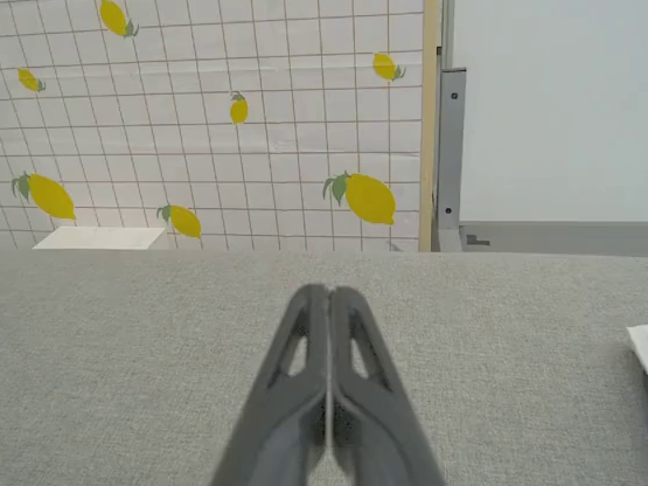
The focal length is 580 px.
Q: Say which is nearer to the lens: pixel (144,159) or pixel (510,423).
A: pixel (510,423)
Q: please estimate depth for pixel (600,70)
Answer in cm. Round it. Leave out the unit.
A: 92
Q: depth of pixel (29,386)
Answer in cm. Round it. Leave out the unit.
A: 32
